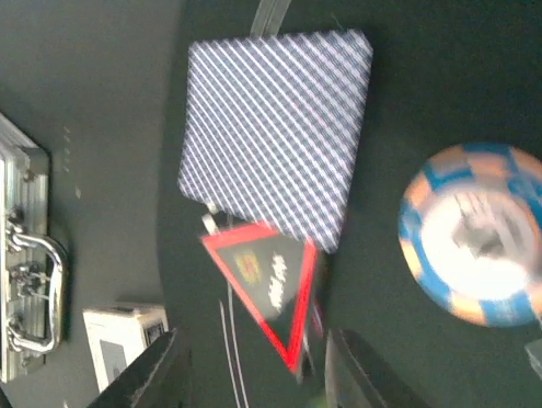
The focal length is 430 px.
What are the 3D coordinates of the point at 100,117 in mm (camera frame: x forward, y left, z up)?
(240, 98, 49)

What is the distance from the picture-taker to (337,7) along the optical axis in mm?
132

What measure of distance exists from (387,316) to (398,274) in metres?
0.01

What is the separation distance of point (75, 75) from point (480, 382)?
0.25 metres

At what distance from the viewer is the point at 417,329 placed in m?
0.13

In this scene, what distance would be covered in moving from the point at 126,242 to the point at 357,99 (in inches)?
6.53

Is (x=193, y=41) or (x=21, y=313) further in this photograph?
(x=21, y=313)

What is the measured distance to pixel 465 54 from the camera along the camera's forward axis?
0.11 meters

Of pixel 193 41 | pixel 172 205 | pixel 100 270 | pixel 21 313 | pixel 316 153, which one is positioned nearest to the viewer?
pixel 316 153

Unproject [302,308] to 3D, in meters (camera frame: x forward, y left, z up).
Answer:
(0.147, -0.011, -0.035)

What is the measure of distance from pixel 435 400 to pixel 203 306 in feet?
0.35

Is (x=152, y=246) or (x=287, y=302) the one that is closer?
(x=287, y=302)

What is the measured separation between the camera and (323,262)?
147mm

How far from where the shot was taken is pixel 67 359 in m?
0.33

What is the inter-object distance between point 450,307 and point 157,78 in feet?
0.51

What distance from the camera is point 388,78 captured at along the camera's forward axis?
125 mm

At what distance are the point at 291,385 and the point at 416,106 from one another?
0.376 ft

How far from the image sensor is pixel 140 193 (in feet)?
0.73

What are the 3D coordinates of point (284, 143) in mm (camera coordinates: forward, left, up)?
(145, -4, 21)

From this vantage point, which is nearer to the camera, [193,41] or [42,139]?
[193,41]

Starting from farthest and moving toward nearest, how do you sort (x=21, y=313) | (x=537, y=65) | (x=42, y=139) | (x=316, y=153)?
(x=21, y=313)
(x=42, y=139)
(x=316, y=153)
(x=537, y=65)

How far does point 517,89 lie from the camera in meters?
0.10

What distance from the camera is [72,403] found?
1.116 ft
